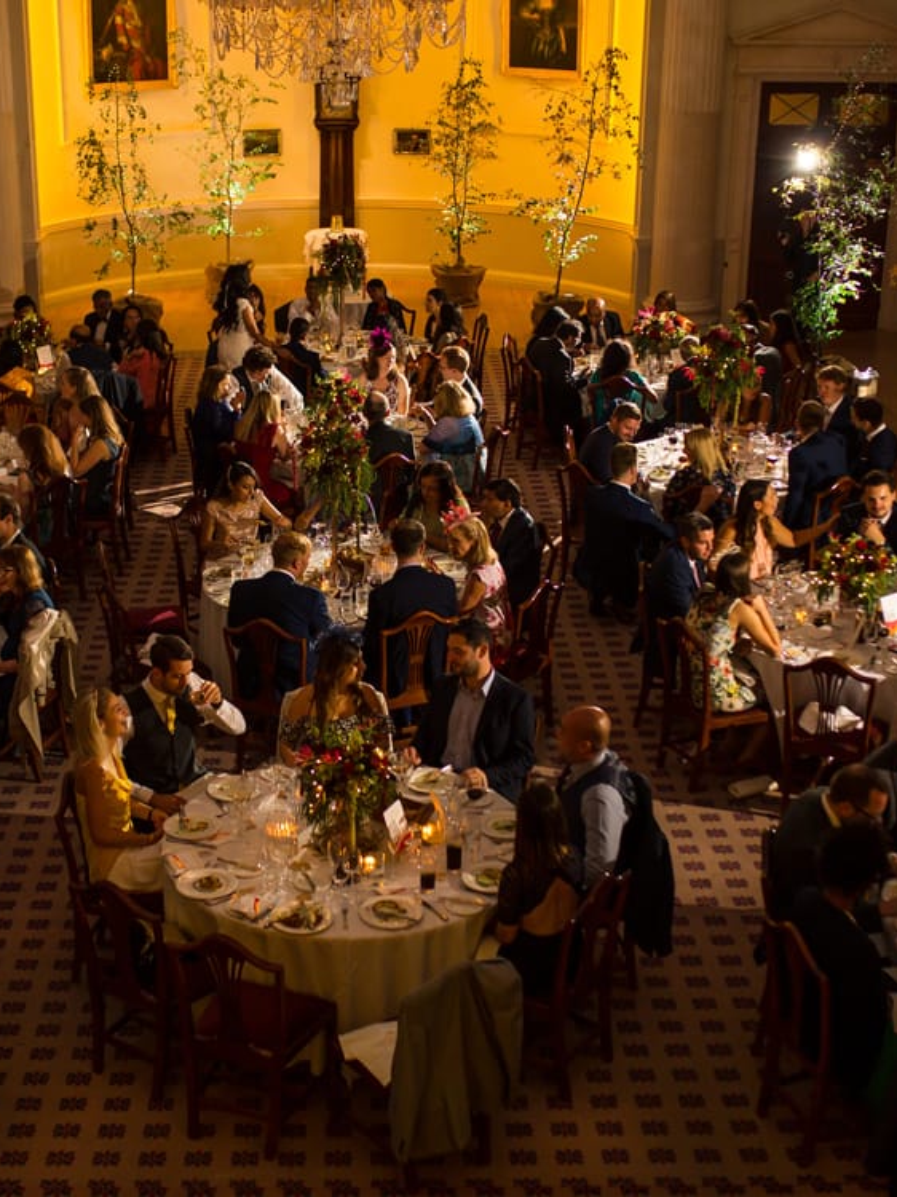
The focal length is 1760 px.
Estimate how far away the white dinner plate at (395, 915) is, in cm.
617.6
